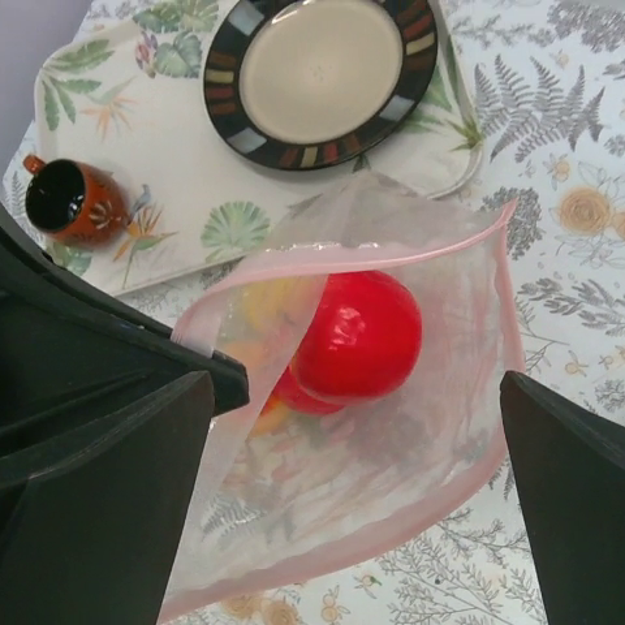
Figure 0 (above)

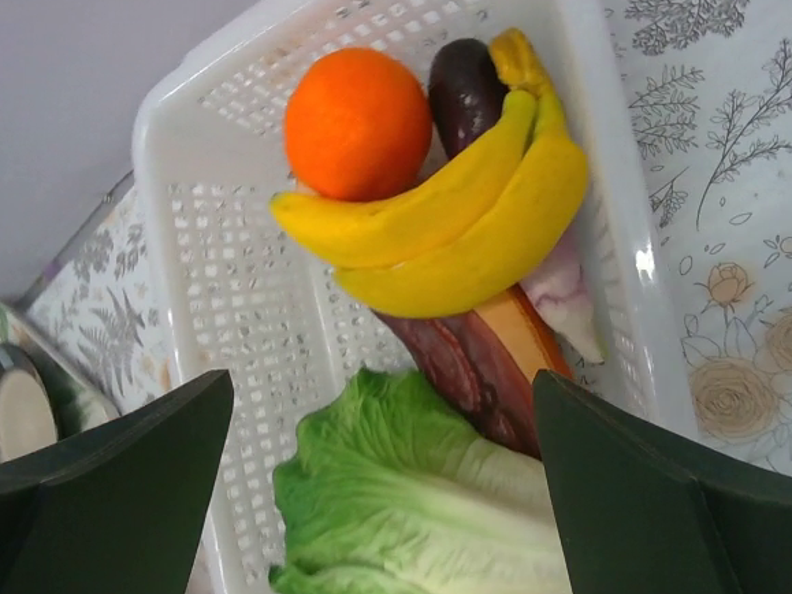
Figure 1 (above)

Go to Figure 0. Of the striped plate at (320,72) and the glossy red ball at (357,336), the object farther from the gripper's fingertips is the striped plate.
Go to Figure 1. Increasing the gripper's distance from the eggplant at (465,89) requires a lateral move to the left.
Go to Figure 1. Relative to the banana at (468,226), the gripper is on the left.
